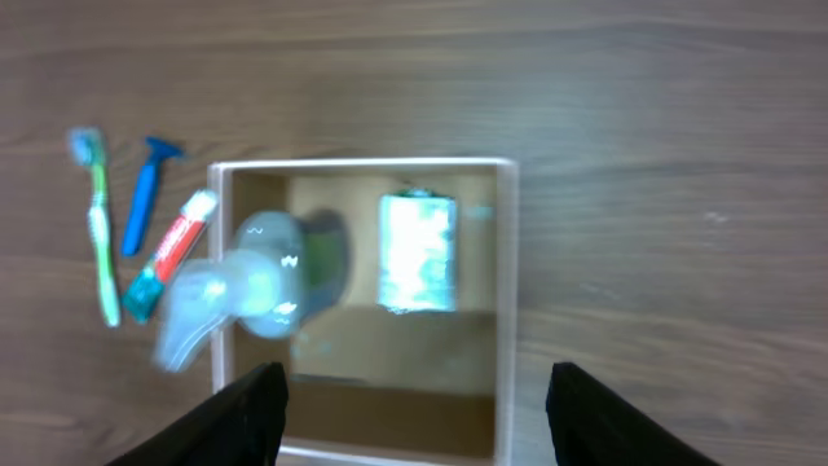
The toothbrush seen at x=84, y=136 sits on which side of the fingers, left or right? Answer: Left
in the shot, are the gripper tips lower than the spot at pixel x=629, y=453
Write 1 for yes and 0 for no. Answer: 0
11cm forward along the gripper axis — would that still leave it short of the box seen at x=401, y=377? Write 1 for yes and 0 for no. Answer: 1
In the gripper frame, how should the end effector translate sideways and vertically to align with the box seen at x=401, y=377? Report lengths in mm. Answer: 9mm left, then 189mm down
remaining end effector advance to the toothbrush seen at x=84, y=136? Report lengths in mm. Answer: ~314mm
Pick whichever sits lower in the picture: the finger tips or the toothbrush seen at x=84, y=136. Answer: The finger tips
